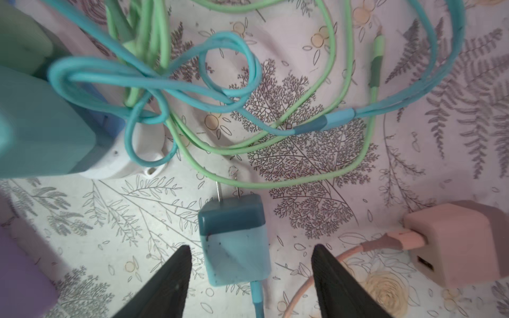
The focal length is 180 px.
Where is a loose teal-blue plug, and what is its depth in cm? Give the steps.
Location: (235, 239)
Edges: (204, 255), (268, 246)
Size in the image = √((268 - 204)² + (255 - 246)²) = 65 px
True size ≈ 3.9 cm
Distance from the camera = focal length · true size / size in the image = 180 · 3.9 / 65 = 10.8 cm
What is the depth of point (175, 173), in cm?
13.4
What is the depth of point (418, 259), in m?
0.130
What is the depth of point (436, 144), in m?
0.135
